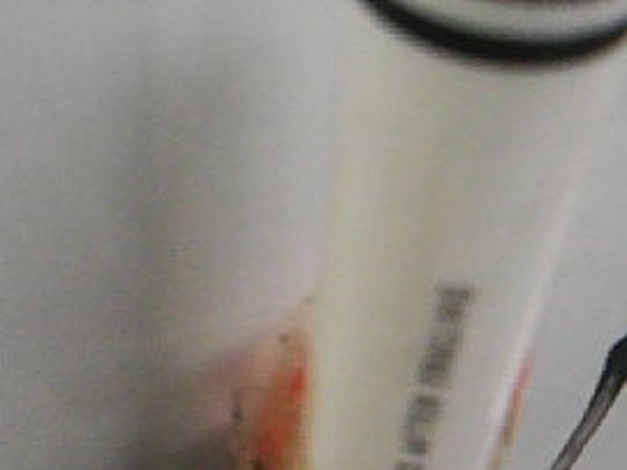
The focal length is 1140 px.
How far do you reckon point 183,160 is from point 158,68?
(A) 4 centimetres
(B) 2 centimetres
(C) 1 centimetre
C
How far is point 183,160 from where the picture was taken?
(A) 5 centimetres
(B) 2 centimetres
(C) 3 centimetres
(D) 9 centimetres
D
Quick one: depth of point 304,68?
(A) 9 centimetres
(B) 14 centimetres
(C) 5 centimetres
A
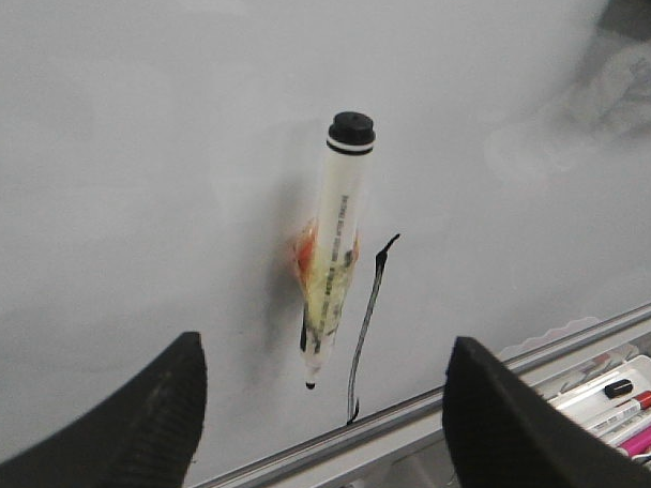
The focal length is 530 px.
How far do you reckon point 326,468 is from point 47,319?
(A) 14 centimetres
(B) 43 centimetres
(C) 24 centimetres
C
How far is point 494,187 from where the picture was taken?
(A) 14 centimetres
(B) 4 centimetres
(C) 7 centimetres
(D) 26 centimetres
D
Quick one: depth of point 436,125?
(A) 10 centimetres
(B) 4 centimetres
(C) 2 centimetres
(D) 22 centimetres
D
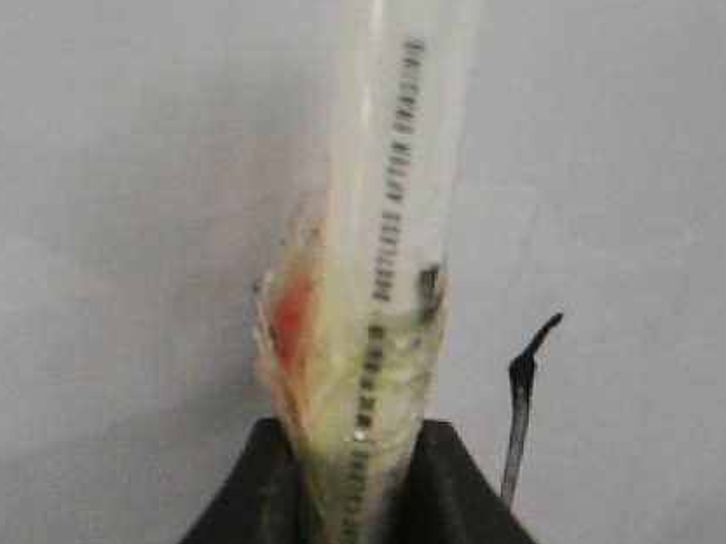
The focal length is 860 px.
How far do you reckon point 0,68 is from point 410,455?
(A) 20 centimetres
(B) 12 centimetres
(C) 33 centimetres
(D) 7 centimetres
D
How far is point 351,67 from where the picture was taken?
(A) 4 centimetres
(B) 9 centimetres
B
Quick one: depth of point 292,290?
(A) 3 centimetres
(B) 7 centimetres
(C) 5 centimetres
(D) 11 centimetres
D
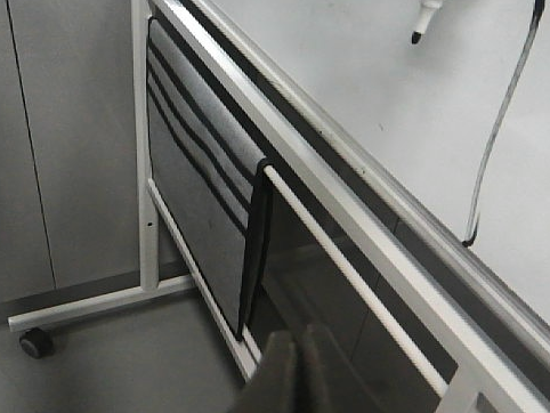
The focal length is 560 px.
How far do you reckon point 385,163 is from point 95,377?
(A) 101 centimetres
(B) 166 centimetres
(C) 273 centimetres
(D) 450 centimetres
A
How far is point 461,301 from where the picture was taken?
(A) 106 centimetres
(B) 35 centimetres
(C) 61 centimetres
B
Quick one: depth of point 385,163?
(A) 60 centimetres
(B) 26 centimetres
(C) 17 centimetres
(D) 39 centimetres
D
